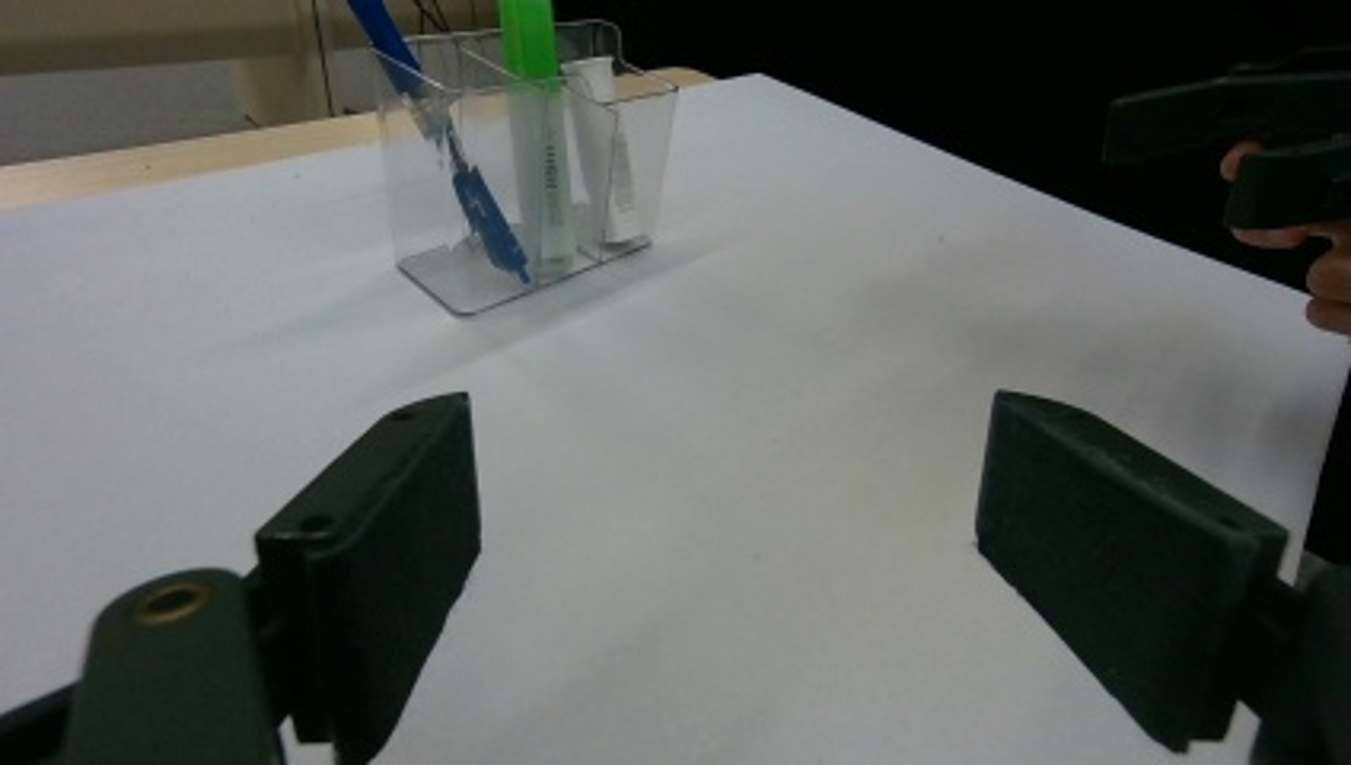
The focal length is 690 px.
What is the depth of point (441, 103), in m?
0.253
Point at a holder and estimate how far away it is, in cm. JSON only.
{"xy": [559, 138], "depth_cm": 29.2}
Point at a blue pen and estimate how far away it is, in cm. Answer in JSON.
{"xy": [399, 65], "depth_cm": 26.3}
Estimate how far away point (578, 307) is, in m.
0.334
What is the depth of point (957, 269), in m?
0.424
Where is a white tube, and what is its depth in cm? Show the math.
Location: (603, 148)
Edge pixels: (585, 58), (621, 240)
Span in pixels = sqrt((621 - 585)**2 + (240 - 58)**2) = 186 px
Physical span ~ 9.0 cm
Depth = focal length * physical span / span in pixels = 690 * 9.0 / 186 = 33.4 cm
